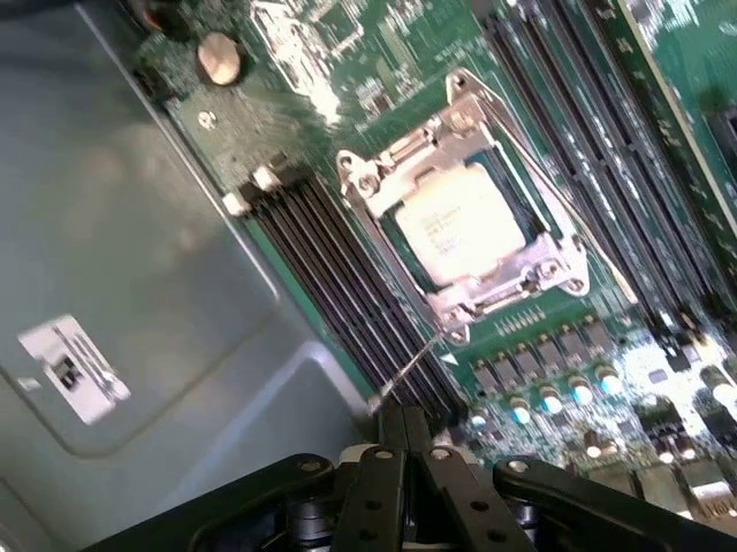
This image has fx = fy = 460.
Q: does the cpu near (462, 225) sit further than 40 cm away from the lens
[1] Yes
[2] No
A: 2
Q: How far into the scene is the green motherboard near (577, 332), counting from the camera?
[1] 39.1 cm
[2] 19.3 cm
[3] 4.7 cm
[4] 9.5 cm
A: 2
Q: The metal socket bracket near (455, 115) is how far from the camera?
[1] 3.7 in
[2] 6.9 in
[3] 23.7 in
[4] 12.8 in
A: 2
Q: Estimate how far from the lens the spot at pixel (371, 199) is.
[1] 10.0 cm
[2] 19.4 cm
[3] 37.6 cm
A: 2
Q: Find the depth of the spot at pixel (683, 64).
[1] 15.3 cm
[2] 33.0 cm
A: 1
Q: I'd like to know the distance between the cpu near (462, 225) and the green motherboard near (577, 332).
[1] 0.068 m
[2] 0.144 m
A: 1
